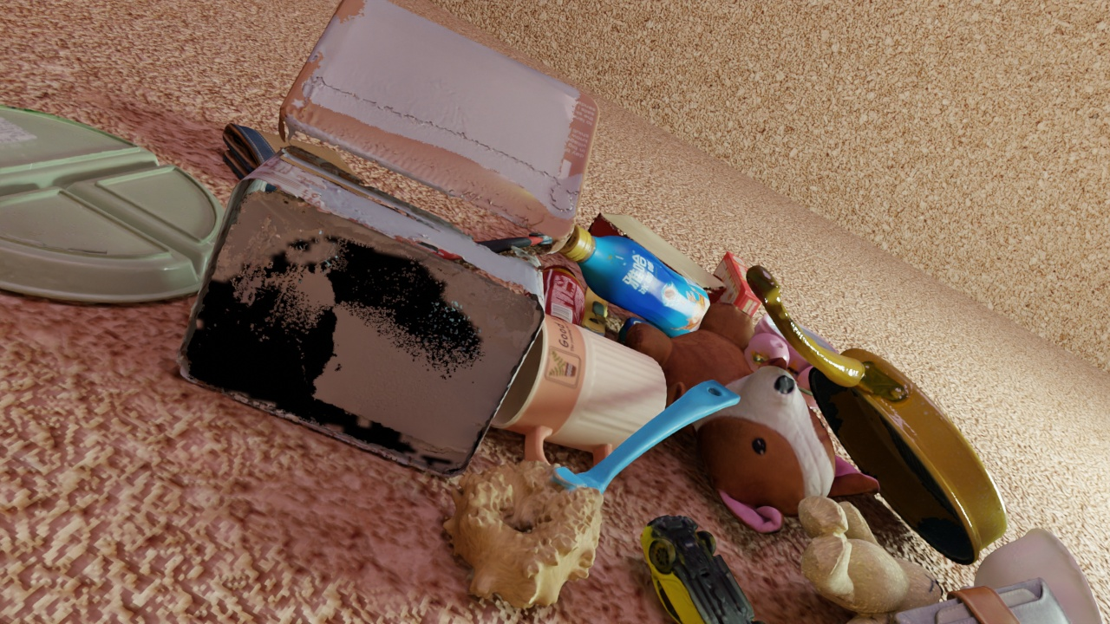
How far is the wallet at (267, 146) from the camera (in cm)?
73.9
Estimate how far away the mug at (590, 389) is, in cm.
54.3
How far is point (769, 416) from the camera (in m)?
0.554
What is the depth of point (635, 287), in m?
0.759
